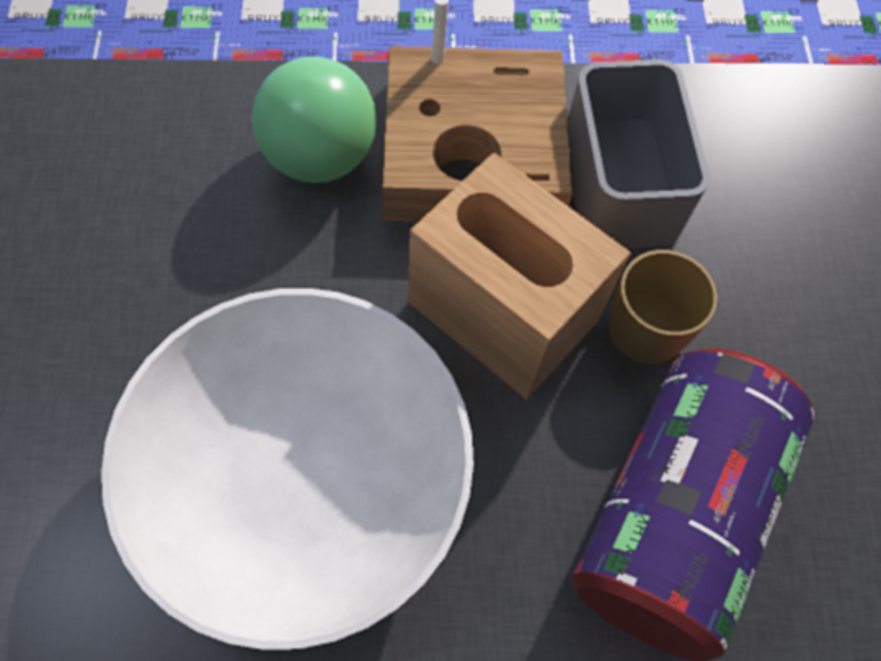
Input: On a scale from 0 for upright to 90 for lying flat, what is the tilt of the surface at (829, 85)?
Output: around 90 degrees
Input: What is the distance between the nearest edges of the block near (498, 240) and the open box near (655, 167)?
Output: around 1.3 in
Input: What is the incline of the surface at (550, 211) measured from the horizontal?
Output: around 0 degrees
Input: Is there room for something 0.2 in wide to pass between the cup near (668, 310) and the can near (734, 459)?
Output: yes
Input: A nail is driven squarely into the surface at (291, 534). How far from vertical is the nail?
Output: around 0 degrees
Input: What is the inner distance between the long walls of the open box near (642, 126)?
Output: around 2.0 in
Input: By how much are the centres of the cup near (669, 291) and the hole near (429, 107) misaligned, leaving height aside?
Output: around 6.4 in
